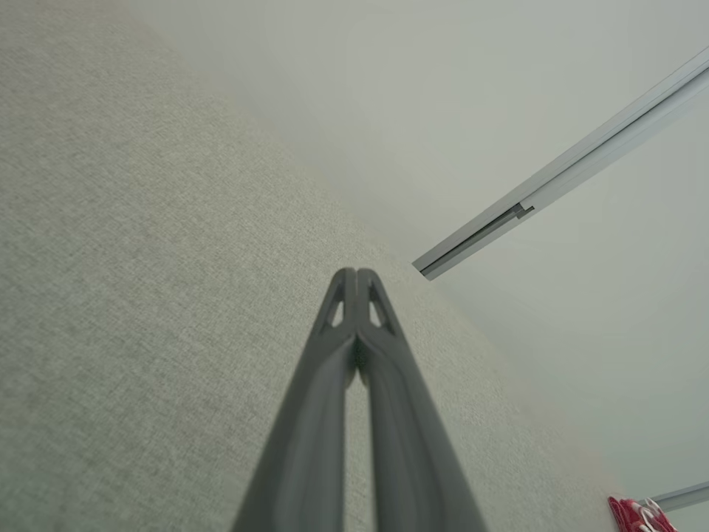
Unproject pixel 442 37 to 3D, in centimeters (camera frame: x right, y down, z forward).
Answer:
(14.5, -37.6, 57.1)

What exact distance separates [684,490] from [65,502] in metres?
1.534

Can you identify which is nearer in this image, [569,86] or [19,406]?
[19,406]

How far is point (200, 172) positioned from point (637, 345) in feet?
3.166

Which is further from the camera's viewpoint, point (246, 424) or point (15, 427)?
point (246, 424)

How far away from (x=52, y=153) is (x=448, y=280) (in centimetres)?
72.8

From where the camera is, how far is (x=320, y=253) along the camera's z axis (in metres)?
0.313

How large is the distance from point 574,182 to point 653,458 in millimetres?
884

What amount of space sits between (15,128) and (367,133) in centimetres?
55.8

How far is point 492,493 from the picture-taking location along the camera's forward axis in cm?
28.3

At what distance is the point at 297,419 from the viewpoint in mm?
61

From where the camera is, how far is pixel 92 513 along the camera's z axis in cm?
12.3

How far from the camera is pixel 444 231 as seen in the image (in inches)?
29.30

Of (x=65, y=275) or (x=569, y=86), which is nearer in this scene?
(x=65, y=275)

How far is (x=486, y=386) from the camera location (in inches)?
15.31

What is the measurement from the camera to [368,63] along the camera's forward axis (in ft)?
2.006

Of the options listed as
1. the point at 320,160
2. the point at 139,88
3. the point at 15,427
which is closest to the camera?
the point at 15,427

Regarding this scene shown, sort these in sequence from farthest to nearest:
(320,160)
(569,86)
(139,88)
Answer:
1. (320,160)
2. (569,86)
3. (139,88)

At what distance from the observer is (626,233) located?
26.68 inches

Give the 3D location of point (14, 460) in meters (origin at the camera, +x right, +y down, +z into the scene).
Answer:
(-0.113, 0.065, 0.117)

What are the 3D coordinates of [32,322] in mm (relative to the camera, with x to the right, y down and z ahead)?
(-128, 22, 142)

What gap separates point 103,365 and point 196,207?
12.0 centimetres

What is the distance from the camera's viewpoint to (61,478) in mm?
123
